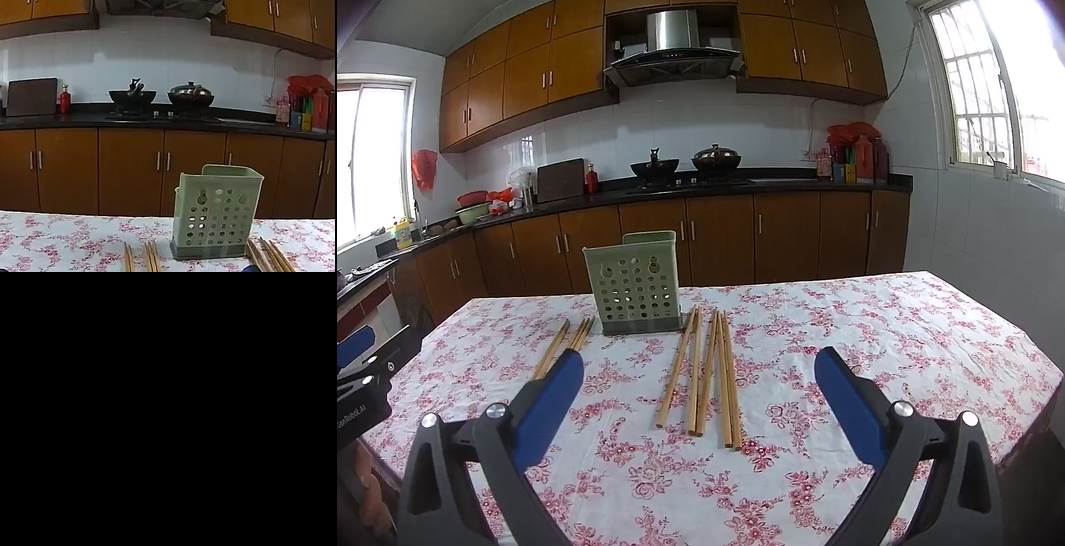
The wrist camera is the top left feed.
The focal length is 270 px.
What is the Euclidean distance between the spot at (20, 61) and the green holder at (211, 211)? 2.07 m.
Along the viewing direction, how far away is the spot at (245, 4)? 1.71 m.
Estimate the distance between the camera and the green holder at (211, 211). 0.39 m.
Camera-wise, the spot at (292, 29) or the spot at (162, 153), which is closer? The spot at (162, 153).
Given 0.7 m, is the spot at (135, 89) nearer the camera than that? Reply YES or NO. NO.
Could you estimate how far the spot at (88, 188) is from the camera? 1.51 m.
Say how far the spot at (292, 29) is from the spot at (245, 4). 0.40 m.
